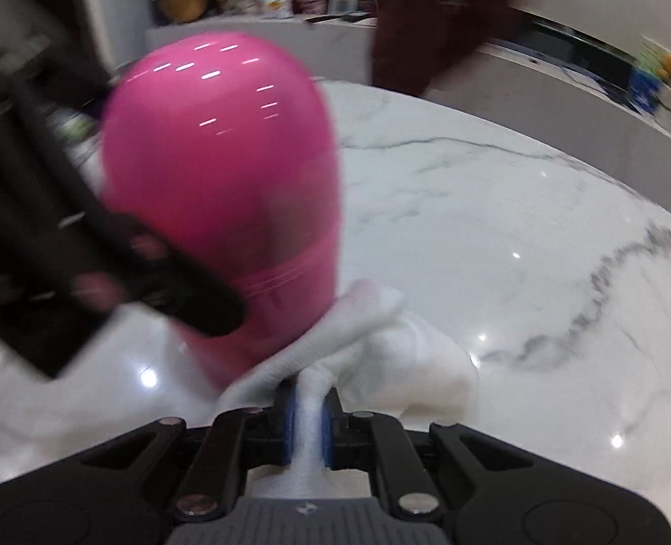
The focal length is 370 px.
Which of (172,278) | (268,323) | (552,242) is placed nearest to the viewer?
(172,278)

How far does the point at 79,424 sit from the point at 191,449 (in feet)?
0.489

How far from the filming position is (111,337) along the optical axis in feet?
0.684

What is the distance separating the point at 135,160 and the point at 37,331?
2.37 inches

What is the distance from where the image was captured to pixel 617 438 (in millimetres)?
160

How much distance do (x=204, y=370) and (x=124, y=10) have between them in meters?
2.789

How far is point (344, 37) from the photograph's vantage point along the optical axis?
1362mm

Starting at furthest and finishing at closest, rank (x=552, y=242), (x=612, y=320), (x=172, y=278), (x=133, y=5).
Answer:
(x=133, y=5)
(x=552, y=242)
(x=612, y=320)
(x=172, y=278)

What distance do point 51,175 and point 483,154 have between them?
37.7 cm

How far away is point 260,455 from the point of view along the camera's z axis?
0.085 meters

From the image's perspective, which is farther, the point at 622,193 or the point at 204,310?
the point at 622,193

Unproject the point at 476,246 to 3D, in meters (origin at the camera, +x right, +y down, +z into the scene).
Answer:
(0.104, -0.020, 0.264)

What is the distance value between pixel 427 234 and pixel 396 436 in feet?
0.675

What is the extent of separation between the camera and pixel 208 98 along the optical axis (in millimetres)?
103

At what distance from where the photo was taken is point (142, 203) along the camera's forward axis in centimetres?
10.8

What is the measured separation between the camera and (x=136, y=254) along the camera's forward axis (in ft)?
0.311

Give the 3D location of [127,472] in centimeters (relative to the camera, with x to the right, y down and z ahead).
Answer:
(-3.9, 3.7, 5.6)

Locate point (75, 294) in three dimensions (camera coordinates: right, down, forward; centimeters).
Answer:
(-6.5, 0.4, 7.9)

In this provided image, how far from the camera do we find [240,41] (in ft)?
0.361

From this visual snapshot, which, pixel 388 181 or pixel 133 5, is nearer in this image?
pixel 388 181

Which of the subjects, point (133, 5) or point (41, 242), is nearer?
point (41, 242)

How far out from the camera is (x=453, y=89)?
1287mm

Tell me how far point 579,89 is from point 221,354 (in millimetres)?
1383
